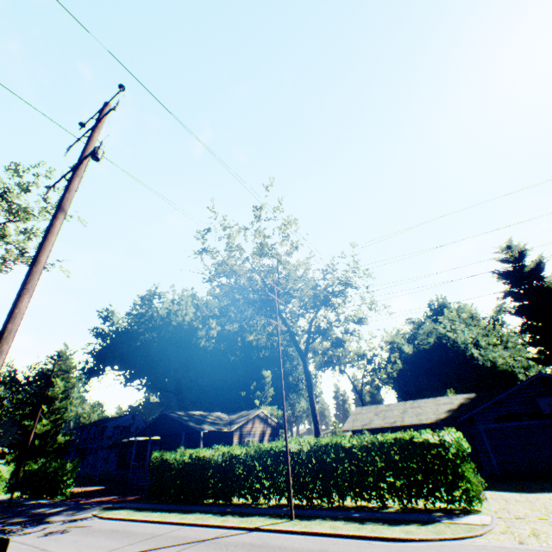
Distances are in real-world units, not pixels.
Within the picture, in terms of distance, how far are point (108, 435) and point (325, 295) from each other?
52.2 meters

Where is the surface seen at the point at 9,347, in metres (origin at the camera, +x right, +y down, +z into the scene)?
(-4.46, 1.19, 4.63)

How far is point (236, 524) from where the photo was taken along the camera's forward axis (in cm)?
1185

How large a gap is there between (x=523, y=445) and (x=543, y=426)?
173 centimetres

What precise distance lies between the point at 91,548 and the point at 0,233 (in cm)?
1801

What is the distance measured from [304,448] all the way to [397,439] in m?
4.88

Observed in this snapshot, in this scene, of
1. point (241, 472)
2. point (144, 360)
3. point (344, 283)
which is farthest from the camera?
point (144, 360)

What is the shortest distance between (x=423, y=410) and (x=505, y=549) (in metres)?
20.8

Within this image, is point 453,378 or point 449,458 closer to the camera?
point 449,458

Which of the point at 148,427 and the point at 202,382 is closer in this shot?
the point at 148,427

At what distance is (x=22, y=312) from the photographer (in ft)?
16.1

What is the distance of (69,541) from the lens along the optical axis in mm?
11852

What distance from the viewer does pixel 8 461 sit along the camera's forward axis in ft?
114

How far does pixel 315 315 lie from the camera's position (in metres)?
35.1

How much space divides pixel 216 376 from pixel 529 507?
47.5 m

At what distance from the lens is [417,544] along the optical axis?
8.59 m

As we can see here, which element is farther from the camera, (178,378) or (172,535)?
(178,378)

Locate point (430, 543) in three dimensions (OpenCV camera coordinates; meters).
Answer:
(4.78, 8.27, 8.52)

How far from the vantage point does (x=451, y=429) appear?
1291 cm

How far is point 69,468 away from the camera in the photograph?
25344mm

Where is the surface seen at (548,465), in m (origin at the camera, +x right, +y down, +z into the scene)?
(16.59, 11.54, 16.83)

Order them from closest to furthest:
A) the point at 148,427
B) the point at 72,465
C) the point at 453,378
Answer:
the point at 72,465 < the point at 148,427 < the point at 453,378

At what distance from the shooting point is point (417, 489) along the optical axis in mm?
11938
